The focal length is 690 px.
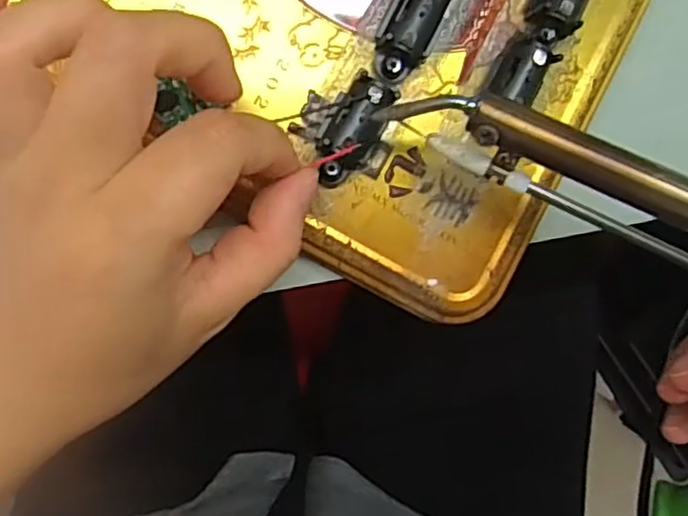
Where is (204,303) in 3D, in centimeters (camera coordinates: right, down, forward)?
(-3.7, 1.1, 18.6)

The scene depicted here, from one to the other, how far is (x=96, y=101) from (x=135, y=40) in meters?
0.015

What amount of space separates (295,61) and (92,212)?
3.62 inches

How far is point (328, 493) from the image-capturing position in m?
0.386

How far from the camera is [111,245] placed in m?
0.149

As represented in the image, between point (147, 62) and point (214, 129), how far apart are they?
0.023 metres

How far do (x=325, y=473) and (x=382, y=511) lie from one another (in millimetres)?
37

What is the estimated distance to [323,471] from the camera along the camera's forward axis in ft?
1.315

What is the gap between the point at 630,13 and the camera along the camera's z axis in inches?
9.08

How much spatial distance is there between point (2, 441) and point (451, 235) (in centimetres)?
13.9

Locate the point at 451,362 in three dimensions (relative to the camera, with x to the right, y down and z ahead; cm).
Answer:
(7.2, 6.8, 48.0)

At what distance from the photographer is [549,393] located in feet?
1.538

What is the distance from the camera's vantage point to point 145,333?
0.562 ft

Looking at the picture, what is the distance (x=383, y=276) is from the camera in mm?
226

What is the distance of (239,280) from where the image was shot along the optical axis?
0.626ft

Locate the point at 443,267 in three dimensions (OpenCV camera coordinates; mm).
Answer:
(32, 2, 229)

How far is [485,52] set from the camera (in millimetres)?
222
